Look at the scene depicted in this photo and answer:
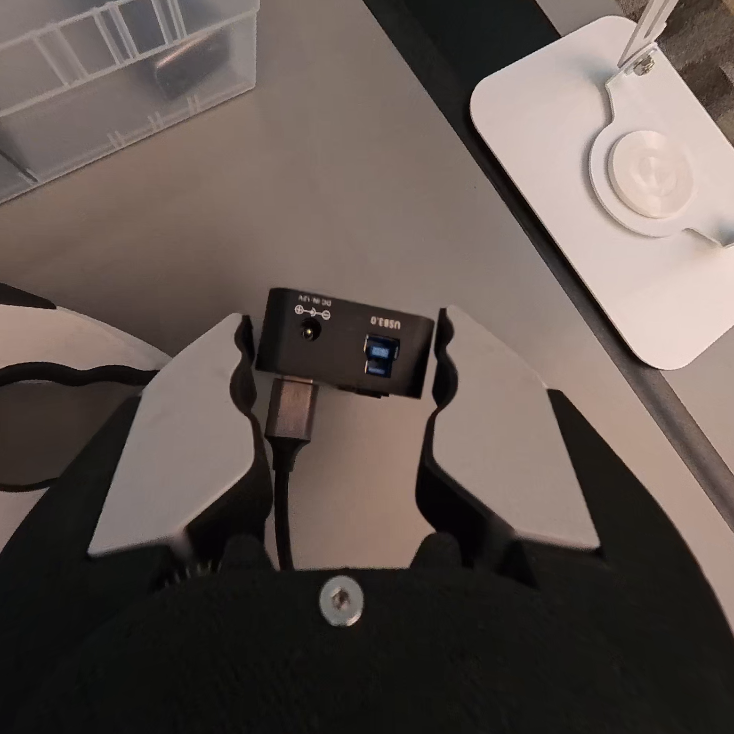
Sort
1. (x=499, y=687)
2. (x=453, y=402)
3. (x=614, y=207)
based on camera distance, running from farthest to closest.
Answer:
(x=614, y=207)
(x=453, y=402)
(x=499, y=687)

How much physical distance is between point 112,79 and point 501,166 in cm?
22.1

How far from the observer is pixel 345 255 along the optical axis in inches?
8.58

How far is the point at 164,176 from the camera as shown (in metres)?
0.200

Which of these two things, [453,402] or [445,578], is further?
[453,402]

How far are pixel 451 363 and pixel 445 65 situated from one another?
0.247 m

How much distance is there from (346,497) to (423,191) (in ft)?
0.610

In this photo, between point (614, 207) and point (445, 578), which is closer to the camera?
point (445, 578)

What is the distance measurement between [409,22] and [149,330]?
10.26 inches

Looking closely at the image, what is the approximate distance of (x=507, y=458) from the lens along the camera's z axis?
77 millimetres

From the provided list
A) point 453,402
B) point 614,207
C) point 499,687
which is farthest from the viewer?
point 614,207

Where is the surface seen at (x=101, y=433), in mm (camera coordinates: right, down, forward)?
(-57, 14, 79)

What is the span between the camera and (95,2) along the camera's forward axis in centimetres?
12.2

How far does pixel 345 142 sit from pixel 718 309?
267 millimetres

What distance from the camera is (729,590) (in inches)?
9.77

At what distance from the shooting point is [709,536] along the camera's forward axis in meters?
0.249

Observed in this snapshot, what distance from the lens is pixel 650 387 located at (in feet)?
0.822

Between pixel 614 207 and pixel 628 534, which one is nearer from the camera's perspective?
pixel 628 534

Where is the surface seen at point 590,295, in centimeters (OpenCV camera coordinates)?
(14.3, -4.7, 24.9)

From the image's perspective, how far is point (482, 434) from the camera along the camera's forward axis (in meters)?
0.082

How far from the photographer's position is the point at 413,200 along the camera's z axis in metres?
0.229

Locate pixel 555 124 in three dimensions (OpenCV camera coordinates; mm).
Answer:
(126, -164, 249)

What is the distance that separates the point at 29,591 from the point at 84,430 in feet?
0.518
